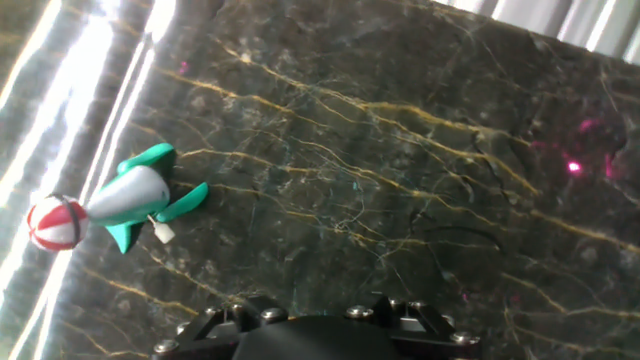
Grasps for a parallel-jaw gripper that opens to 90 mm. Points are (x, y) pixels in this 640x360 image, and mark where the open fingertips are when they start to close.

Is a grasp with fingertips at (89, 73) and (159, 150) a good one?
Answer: No

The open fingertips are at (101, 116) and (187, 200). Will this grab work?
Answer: No

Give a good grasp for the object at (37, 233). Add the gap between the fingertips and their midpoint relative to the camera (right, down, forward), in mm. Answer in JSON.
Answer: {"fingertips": [[51, 169], [138, 248]], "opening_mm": 65, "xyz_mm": [-121, 17, 241]}

